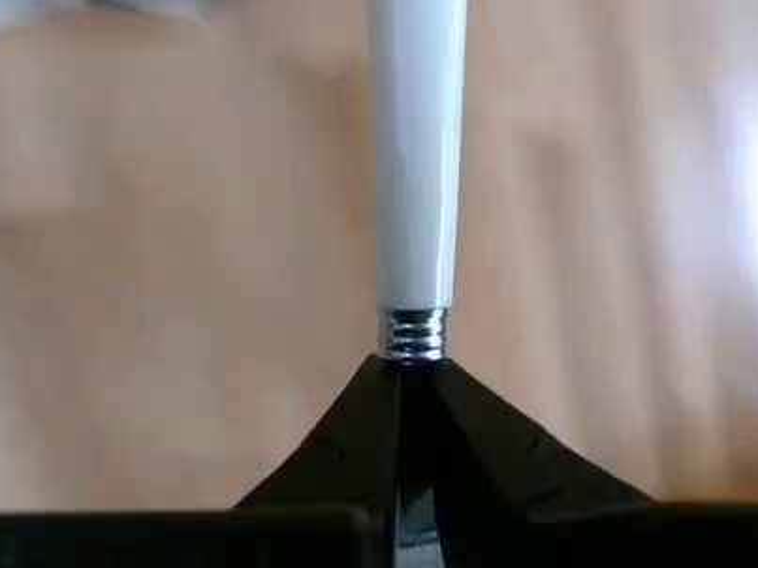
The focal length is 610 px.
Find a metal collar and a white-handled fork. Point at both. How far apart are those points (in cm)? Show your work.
Metal collar: pixel (414, 333), depth ≈ 10.1 cm
White-handled fork: pixel (416, 125), depth ≈ 9.8 cm
Offset across the image ≈ 3.4 cm
Depth offset = 10.1 − 9.8 = 0.3 cm
Total distance = √(offset across the image² + depth offset²) = √(3.4² + 0.3²) = 3.4 cm
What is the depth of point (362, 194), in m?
0.244
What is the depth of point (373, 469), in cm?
6.5
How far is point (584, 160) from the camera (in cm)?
27.3
